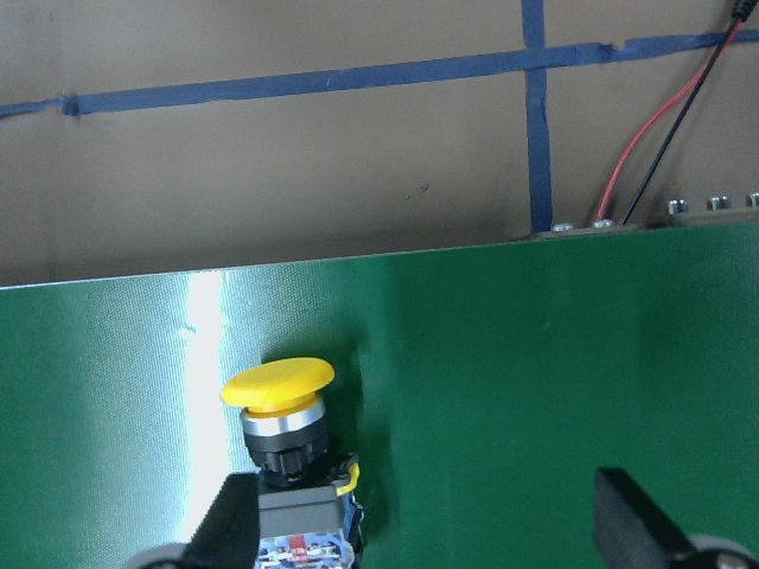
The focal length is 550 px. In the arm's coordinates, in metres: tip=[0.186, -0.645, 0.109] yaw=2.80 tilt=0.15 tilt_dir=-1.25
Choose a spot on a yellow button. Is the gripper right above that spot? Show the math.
Yellow button: pixel (282, 385)
Where the gripper would land: (426, 438)
Gap right in the image ≈ -0.049 m
Gap up in the image ≈ 0.024 m
Image right, in the arm's axes = (cos(yaw), sin(yaw)) = (cos(2.80), sin(2.80)) = (-0.942, 0.335)
Image up, in the arm's axes = (-sin(yaw), cos(yaw)) = (-0.335, -0.942)
Move = gap right · image right + gap up · image up = -0.049 · (-0.942, 0.335) + 0.024 · (-0.335, -0.942) = (0.038, -0.039) m
New position = tip + move = (0.186, -0.645) + (0.038, -0.039) = (0.224, -0.684) m
Length of the move = √(0.038² + (-0.039)²) = 0.054 m
Lined up (within 0.02 m)? 0.054 ≥ 0.02, so no
